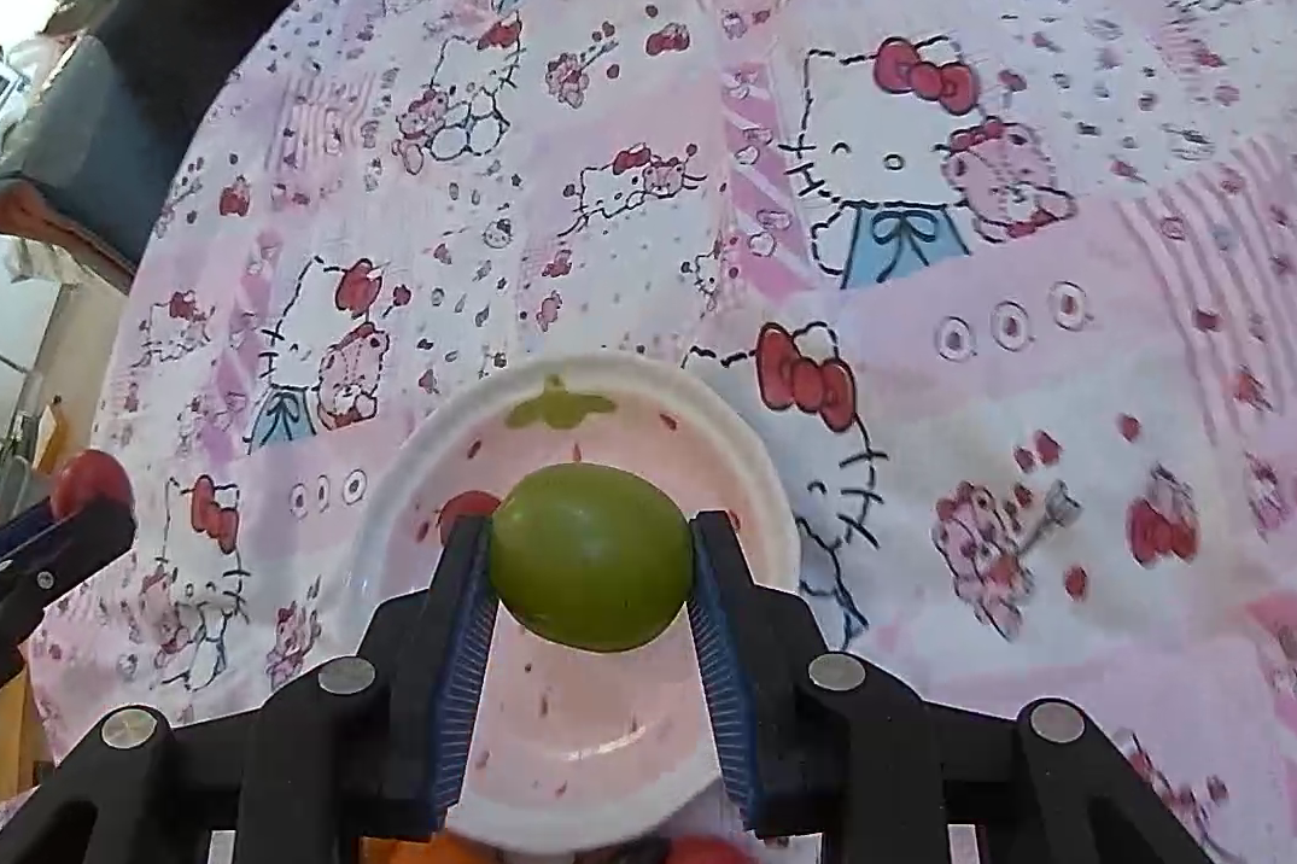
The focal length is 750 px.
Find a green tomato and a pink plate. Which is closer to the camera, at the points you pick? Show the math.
Green tomato: at (591, 554), depth ≈ 11.1 cm
Pink plate: at (591, 749), depth ≈ 25.1 cm
Comparison: 11.1 < 25.1
Closer to the camera: green tomato
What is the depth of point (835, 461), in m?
0.252
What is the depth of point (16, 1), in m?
2.087
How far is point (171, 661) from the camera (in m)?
0.356
